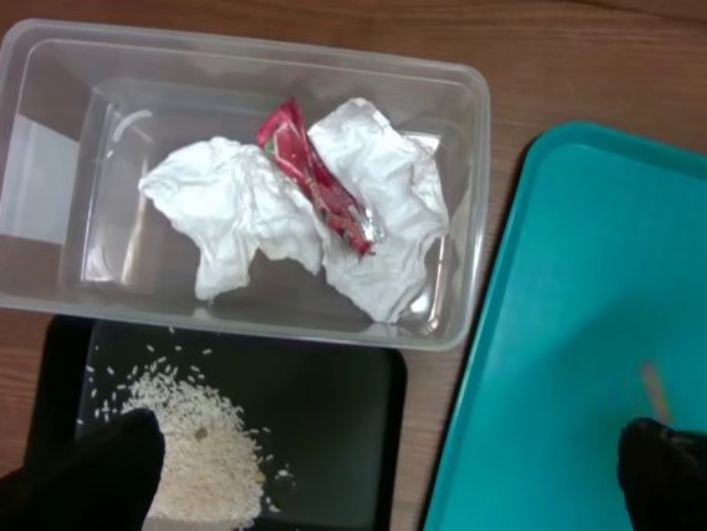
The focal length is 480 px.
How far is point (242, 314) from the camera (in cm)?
37.9
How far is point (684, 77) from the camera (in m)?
0.424
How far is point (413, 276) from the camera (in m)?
0.391
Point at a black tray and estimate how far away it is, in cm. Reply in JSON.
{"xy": [318, 391], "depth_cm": 39.2}
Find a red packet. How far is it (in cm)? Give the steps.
Pixel: (282, 134)
Edges: (273, 115), (364, 255)
Apparent size = √((364 − 273)² + (255 − 115)²) = 167 px
Physical size ≈ 12.7 cm
Distance = focal length × physical size ÷ apparent size = 480 × 12.7 ÷ 167 = 36.5 cm
